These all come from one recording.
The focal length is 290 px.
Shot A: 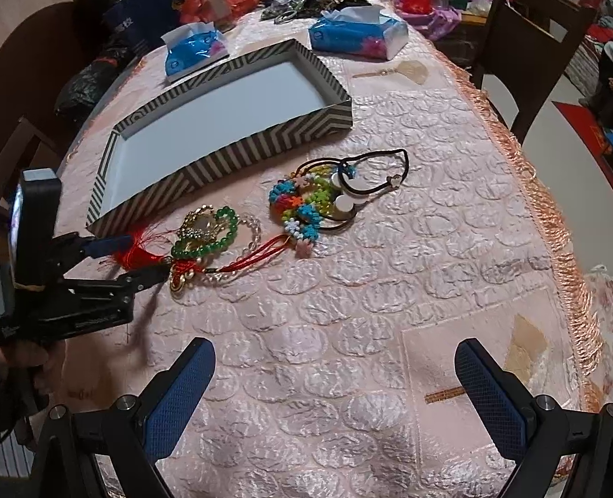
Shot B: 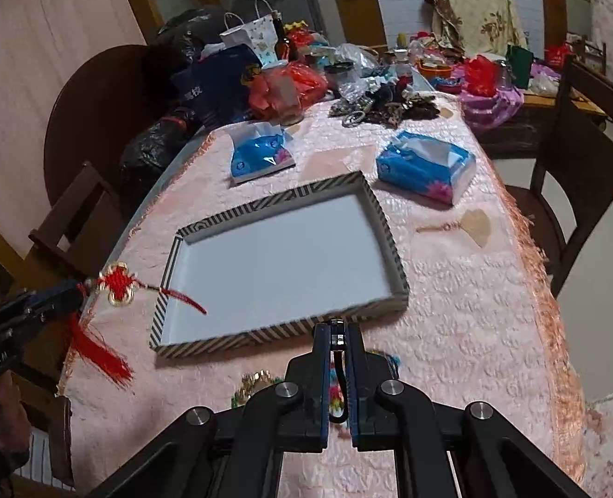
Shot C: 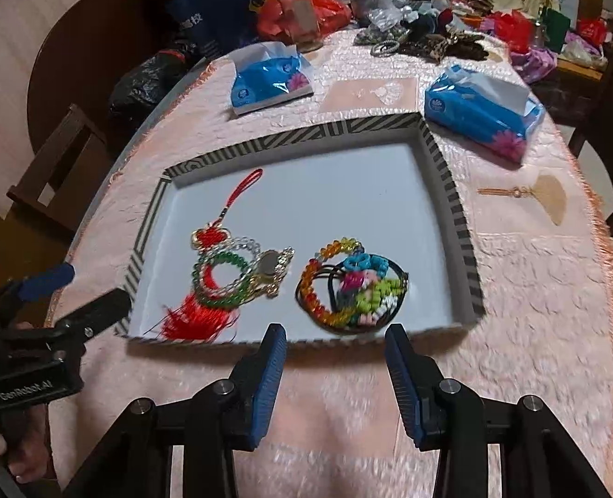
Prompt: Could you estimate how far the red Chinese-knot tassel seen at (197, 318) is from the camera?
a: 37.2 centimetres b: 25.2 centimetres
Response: b

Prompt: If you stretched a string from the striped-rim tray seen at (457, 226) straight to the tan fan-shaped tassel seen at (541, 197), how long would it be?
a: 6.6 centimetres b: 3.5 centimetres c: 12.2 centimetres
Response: c

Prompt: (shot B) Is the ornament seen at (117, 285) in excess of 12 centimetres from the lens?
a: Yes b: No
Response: a

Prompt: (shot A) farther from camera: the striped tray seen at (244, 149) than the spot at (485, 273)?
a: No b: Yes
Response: b

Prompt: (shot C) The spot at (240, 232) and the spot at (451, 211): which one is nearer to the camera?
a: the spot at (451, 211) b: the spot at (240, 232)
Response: a

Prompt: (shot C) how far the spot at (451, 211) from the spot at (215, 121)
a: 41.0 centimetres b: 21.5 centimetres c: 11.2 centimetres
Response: a

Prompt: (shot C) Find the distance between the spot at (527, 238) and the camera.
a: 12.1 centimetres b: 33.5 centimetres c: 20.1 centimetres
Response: c

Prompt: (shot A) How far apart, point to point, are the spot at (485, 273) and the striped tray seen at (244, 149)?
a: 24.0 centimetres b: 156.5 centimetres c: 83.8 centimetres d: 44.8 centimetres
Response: a

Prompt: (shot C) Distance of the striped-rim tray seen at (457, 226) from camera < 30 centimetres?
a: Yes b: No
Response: a

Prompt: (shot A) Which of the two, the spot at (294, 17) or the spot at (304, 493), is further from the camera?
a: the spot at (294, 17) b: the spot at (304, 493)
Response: a

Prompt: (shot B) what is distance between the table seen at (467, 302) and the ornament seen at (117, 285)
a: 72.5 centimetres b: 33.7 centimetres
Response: b

